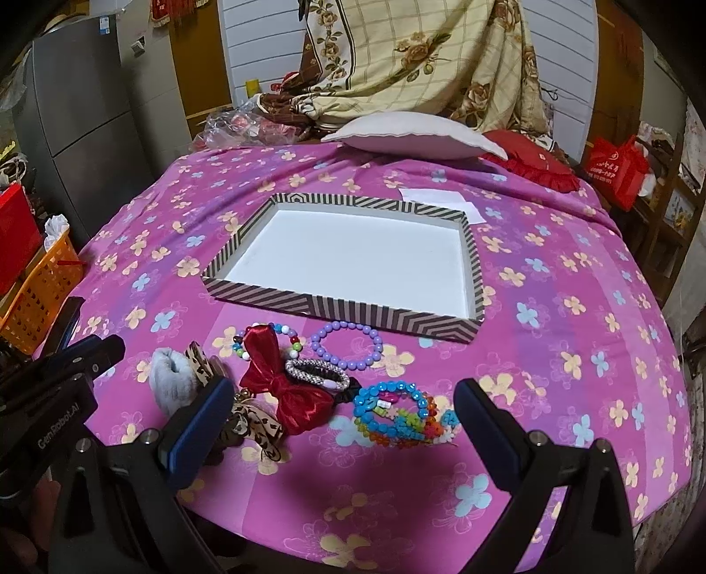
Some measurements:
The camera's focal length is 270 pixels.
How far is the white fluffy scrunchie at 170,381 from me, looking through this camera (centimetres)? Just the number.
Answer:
20.7
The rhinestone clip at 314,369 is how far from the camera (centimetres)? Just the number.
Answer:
24.6
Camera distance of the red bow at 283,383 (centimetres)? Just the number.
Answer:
23.3
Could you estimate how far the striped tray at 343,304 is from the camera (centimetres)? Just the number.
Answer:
26.8
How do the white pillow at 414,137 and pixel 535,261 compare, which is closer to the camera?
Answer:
pixel 535,261
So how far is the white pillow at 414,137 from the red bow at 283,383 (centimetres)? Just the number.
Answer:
55.7
